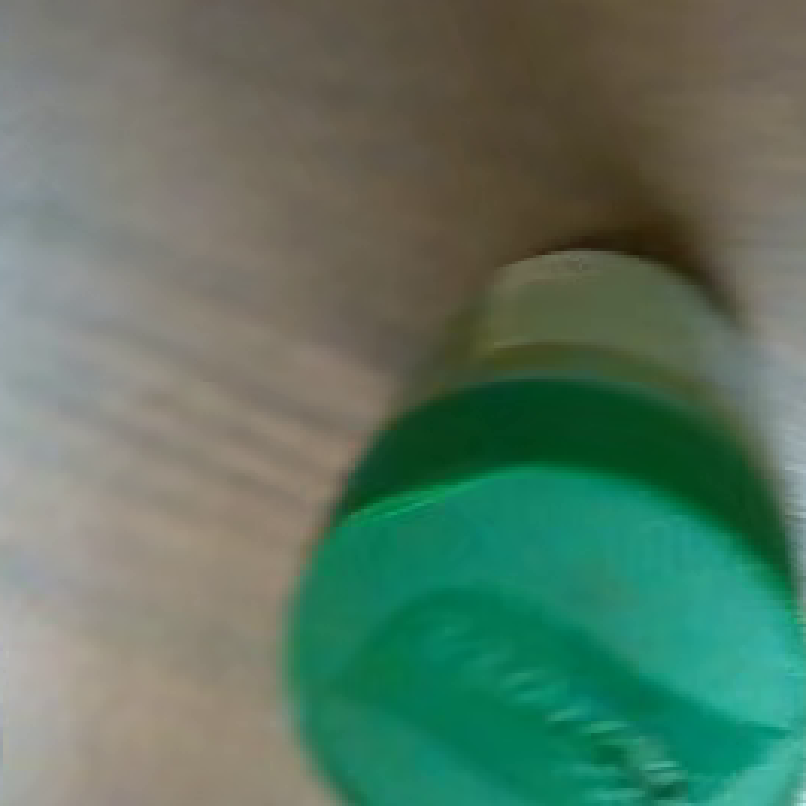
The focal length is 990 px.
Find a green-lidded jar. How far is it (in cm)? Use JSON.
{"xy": [556, 680], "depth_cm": 10.9}
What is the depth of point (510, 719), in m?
0.112
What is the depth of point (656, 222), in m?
0.178
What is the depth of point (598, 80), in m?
0.171
